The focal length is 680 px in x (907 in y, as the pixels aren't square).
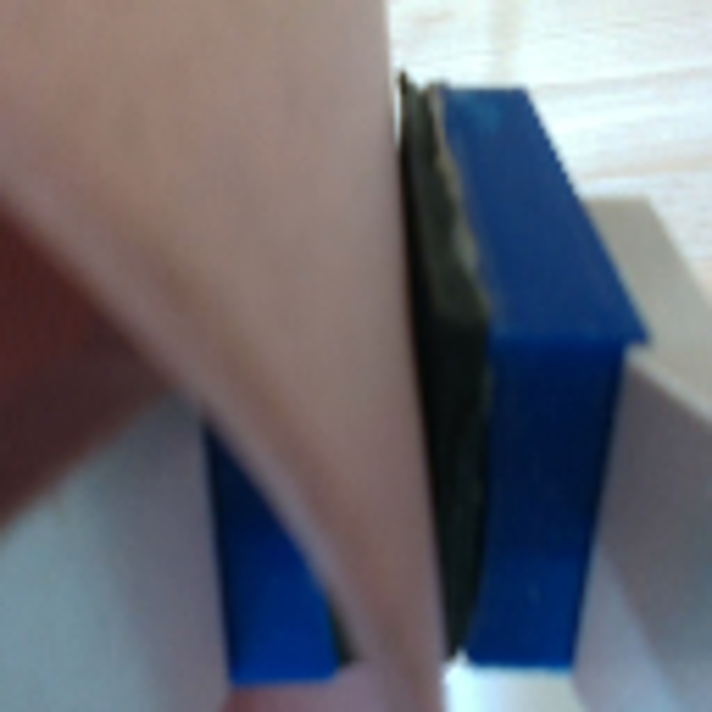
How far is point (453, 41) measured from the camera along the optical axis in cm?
31.1

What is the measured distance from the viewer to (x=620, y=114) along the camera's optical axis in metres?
0.33

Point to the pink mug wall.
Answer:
(197,308)

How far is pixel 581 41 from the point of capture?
0.31 m

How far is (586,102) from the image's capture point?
0.32 metres

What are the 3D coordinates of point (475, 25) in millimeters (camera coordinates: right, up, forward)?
(53, 110, 308)

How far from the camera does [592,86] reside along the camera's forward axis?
1.052 ft

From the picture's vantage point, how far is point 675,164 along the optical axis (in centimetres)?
33.6

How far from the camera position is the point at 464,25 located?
308 millimetres

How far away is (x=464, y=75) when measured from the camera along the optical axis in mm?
318
